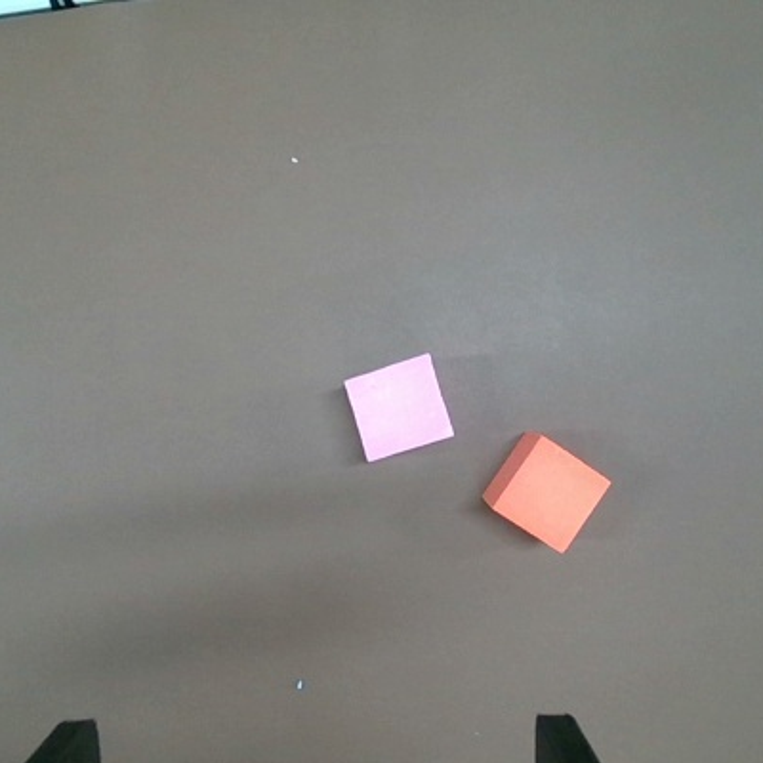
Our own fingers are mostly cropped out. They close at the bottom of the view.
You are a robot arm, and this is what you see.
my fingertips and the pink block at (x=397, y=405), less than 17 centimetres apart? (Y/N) N.
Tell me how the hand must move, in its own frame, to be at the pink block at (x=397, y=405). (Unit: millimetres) 36 to the right; 57 up; 360 forward
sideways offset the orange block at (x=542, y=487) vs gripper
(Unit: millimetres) 136 to the right
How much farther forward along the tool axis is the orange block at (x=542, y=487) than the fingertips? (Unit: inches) 13.9
